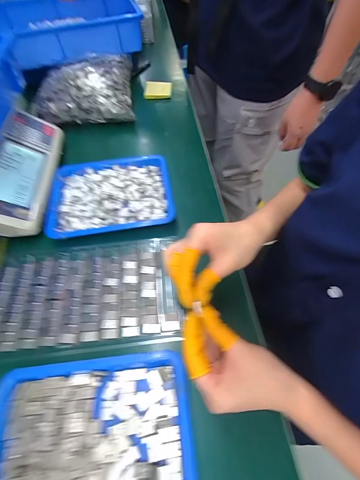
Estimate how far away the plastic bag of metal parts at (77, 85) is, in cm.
56.4
